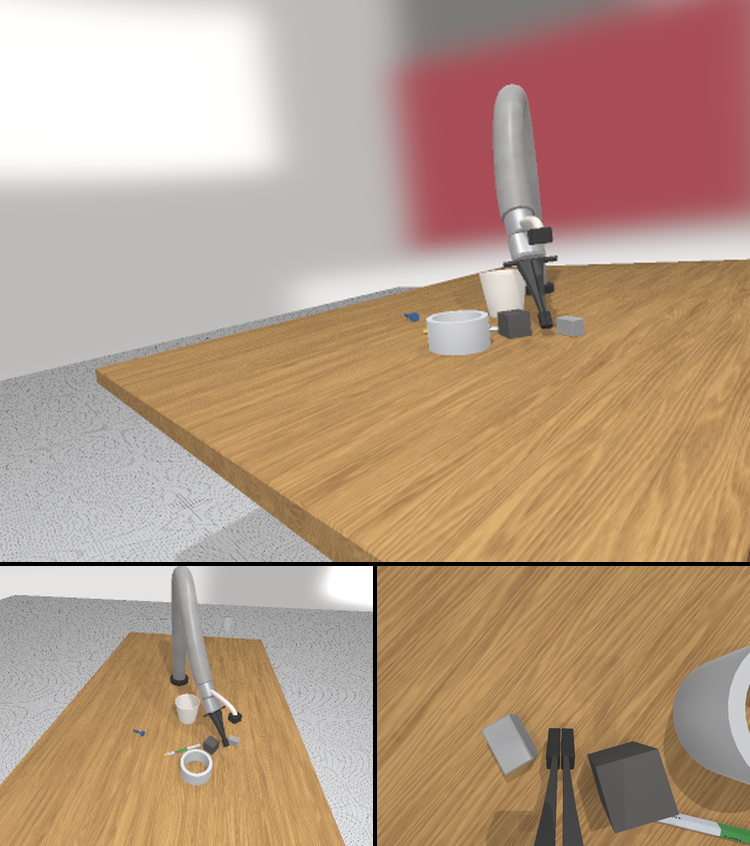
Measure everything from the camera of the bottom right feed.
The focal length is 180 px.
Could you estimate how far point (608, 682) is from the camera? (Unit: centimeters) 14 cm.
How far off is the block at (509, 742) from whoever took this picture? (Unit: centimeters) 12 cm.
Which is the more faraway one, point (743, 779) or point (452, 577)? Point (452, 577).
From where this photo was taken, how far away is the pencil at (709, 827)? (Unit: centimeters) 13 cm.
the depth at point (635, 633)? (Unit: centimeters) 15 cm.
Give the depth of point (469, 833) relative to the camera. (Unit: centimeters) 14 cm.
